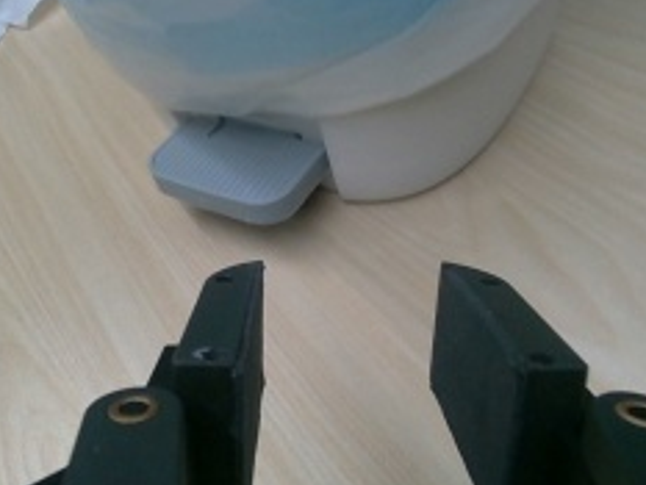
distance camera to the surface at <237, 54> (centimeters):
18
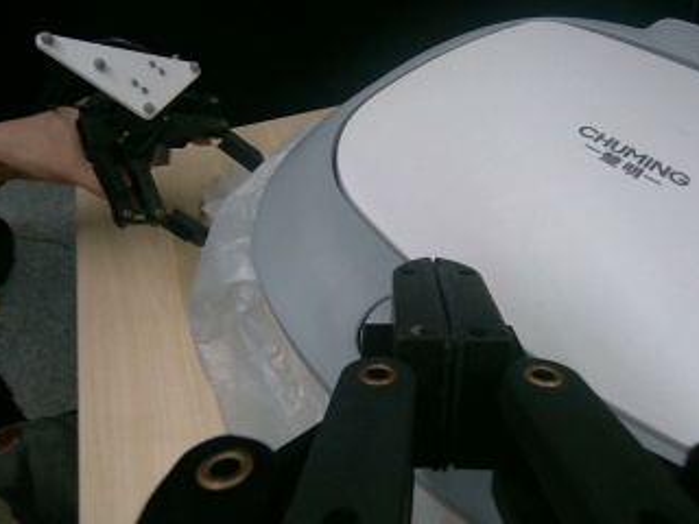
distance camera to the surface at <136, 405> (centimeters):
36
